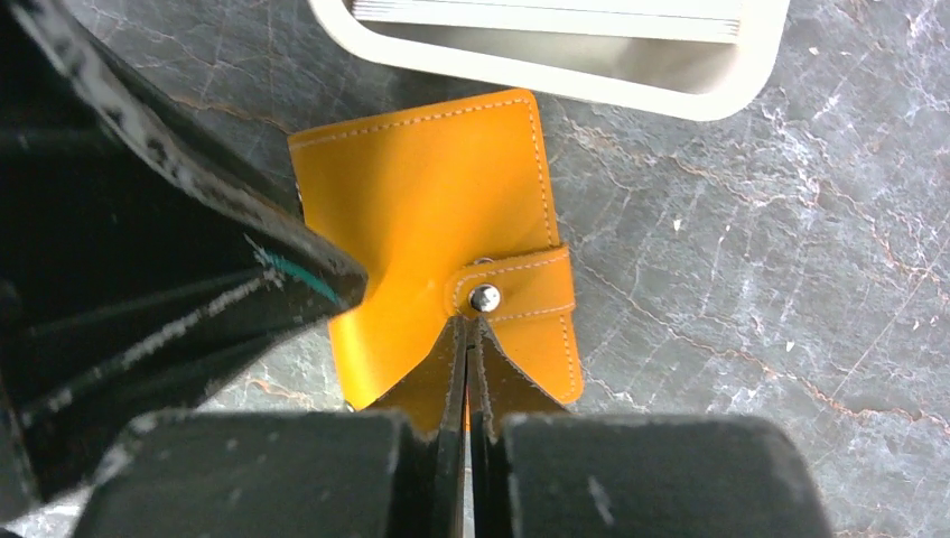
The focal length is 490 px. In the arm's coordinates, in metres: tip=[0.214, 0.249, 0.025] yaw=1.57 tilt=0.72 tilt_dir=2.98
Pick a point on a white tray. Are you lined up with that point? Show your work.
White tray: pixel (690, 94)
Where the gripper would land if lowered straight down: (459, 308)
Error right in the picture: about 0.045 m
Error up in the picture: about 0.063 m
Picture right, in the arm's axes = (cos(yaw), sin(yaw)) = (cos(1.57), sin(1.57)) = (0.001, 1.000)
Picture up, in the arm's axes = (-sin(yaw), cos(yaw)) = (-1.000, 0.001)
Move = error right * picture right + error up * picture up = 0.045 * (0.001, 1.000) + 0.063 * (-1.000, 0.001) = (-0.063, 0.045) m
Target = tip + move = (0.214, 0.249) + (-0.063, 0.045) = (0.151, 0.294) m
Distance to move = sqrt((-0.063)^2 + 0.045^2) = 0.077 m
Lined up (within 0.02 m)? 0.077 >= 0.02, so no
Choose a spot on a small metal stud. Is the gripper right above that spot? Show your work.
Small metal stud: pixel (486, 296)
Where the gripper would land if lowered straight down: (459, 308)
Error right in the picture: about 0.007 m
Error up in the picture: about 0.008 m
Picture right, in the arm's axes = (cos(yaw), sin(yaw)) = (cos(1.57), sin(1.57)) = (0.001, 1.000)
Picture up, in the arm's axes = (-sin(yaw), cos(yaw)) = (-1.000, 0.001)
Move = error right * picture right + error up * picture up = 0.007 * (0.001, 1.000) + 0.008 * (-1.000, 0.001) = (-0.008, 0.007) m
Target = tip + move = (0.214, 0.249) + (-0.008, 0.007) = (0.206, 0.256) m
Distance to move = sqrt((-0.008)^2 + 0.007^2) = 0.011 m
Lined up (within 0.02 m)? 0.011 < 0.02, so yes
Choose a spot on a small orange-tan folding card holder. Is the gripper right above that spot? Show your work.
Small orange-tan folding card holder: pixel (424, 179)
Where the gripper would land if lowered straight down: (459, 308)
Error right in the picture: about -0.012 m
Error up in the picture: about 0.044 m
Picture right, in the arm's axes = (cos(yaw), sin(yaw)) = (cos(1.57), sin(1.57)) = (0.001, 1.000)
Picture up, in the arm's axes = (-sin(yaw), cos(yaw)) = (-1.000, 0.001)
Move = error right * picture right + error up * picture up = -0.012 * (0.001, 1.000) + 0.044 * (-1.000, 0.001) = (-0.044, -0.012) m
Target = tip + move = (0.214, 0.249) + (-0.044, -0.012) = (0.170, 0.237) m
Distance to move = sqrt((-0.044)^2 + (-0.012)^2) = 0.046 m
Lined up (within 0.02 m)? 0.046 >= 0.02, so no
